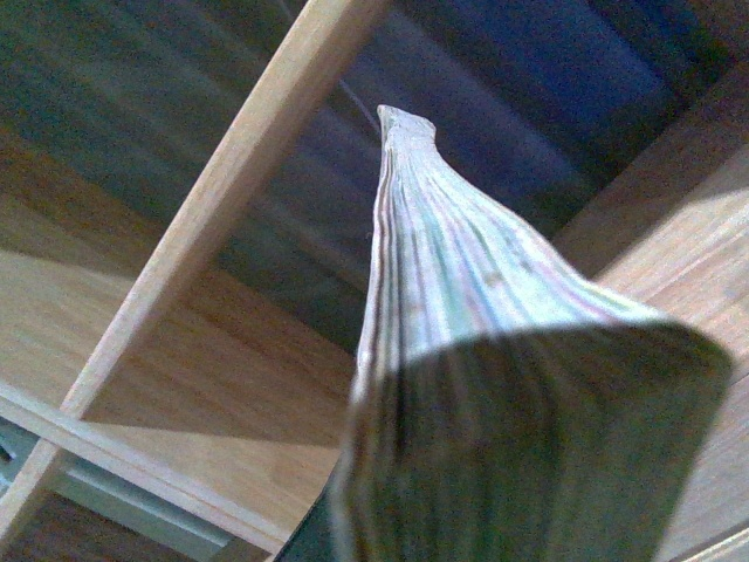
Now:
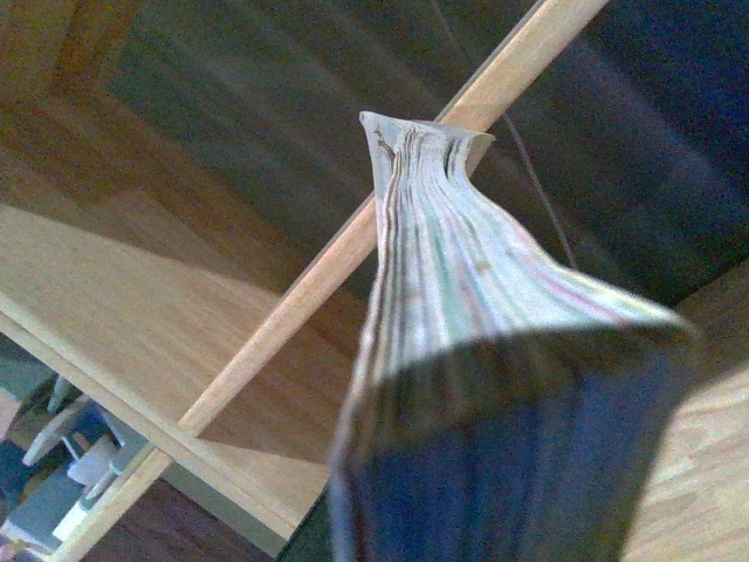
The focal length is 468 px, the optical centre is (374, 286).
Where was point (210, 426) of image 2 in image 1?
[93, 407]
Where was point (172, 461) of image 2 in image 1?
[58, 449]
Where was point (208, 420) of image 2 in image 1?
[90, 400]
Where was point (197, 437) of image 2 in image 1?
[80, 419]
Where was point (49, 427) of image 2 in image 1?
out of view
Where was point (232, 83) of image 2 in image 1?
[106, 90]
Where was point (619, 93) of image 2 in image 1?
[464, 85]
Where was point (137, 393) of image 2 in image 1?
[13, 385]
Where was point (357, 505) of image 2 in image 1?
on the gripper
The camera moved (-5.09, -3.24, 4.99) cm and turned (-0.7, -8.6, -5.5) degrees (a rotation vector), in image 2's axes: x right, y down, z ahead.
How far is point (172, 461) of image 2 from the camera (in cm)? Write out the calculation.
In image 1: (58, 449)
Lens distortion: small
With the camera's turn undone = (58, 449) rotated by (0.7, 8.6, 5.5) degrees = (140, 404)
Shift in y = 404 - 461 = -57 px
Pixels from centre = 404 - 286 = 118 px
Depth = (focal length * move down - pixels from centre * move ahead) / shift = (468 * (-3.24) - 118 * 4.99) / (-57) = (-1516.32 - 588.82) / (-57) = -2105.14 / (-57) = 36.9 cm
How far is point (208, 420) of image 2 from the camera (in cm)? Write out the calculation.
In image 1: (90, 400)
Lens distortion: small
With the camera's turn undone = (90, 400) rotated by (0.7, 8.6, 5.5) degrees = (171, 363)
Shift in y = 363 - 420 = -57 px
Pixels from centre = 363 - 286 = 77 px
Depth = (focal length * move down - pixels from centre * move ahead) / shift = (468 * (-3.24) - 77 * 4.99) / (-57) = (-1516.32 - 384.23) / (-57) = -1900.55 / (-57) = 33.3 cm
